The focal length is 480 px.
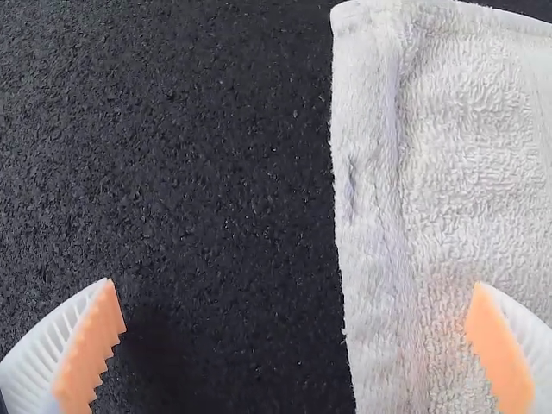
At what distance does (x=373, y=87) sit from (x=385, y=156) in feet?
0.066

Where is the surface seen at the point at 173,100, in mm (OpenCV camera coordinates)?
(-36, -33, 130)

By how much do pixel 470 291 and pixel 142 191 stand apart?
0.295 ft

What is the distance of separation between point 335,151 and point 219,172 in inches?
1.21

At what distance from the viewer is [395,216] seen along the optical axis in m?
0.119

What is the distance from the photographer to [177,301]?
0.114 metres

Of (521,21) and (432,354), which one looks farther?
(521,21)

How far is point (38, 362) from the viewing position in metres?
0.082

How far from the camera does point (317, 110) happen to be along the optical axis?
0.128 metres

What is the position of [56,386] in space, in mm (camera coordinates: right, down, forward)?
(-48, 34, 77)

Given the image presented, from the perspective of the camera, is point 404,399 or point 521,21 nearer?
point 404,399

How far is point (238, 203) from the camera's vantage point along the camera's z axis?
0.397 feet

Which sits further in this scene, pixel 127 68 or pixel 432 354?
pixel 127 68

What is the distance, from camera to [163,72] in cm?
13.2

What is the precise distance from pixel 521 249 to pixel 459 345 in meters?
0.031

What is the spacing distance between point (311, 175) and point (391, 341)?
47 mm

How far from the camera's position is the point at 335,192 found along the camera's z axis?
121 mm

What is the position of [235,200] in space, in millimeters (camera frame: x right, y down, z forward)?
(-16, -4, 121)

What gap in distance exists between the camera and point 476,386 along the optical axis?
0.106 m

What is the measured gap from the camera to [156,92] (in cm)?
13.1

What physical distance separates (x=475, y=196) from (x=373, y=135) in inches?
1.26
